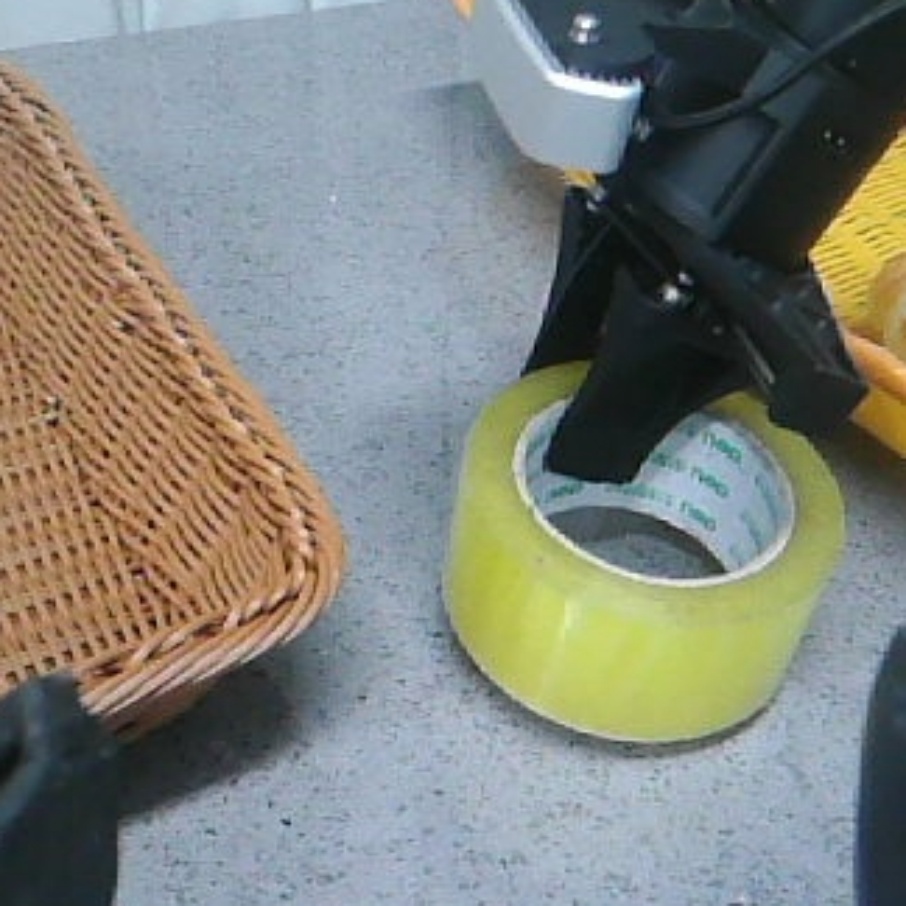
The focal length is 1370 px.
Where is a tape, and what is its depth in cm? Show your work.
Location: (616, 652)
Edges: (453, 528), (820, 592)
Size in pixels = √((820 - 453)² + (592 - 528)²) = 373 px
Real size ≈ 10.3 cm
Depth = focal length × real size / size in pixels = 1370 × 10.3 / 373 = 37.8 cm
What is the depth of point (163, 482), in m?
0.411
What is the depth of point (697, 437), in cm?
42.4
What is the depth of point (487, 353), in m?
0.538
